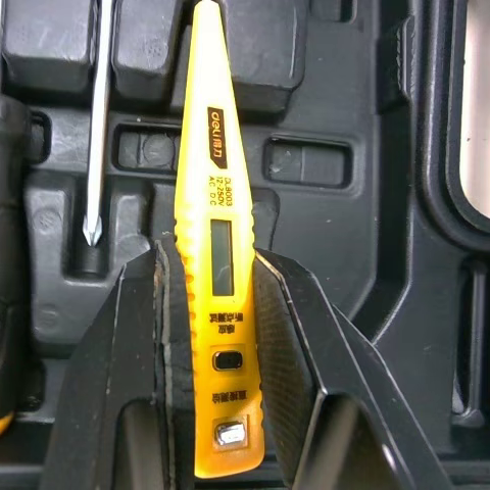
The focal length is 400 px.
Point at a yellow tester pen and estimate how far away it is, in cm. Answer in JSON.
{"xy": [215, 235], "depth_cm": 9.0}
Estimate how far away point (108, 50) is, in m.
0.101
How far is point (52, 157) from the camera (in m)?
0.110
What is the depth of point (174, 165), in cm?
11.5
